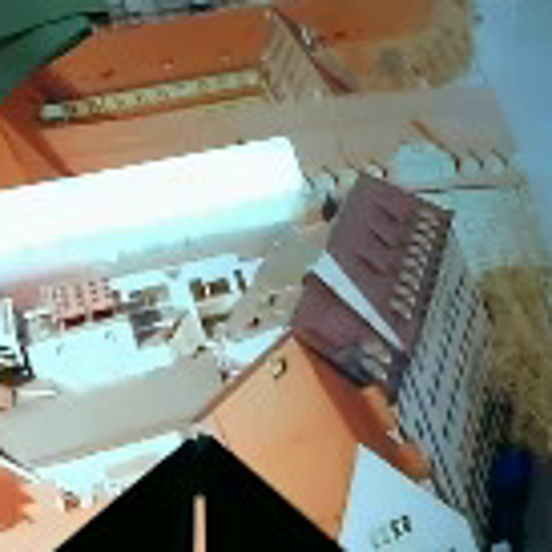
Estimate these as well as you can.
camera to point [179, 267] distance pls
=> It's 48.7 cm away.
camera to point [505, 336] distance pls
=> It's 53.6 cm away.
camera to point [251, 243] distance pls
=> It's 50.4 cm away.
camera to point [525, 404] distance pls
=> It's 52.6 cm away.
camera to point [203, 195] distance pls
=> It's 50.6 cm away.
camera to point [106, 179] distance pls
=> It's 49.1 cm away.
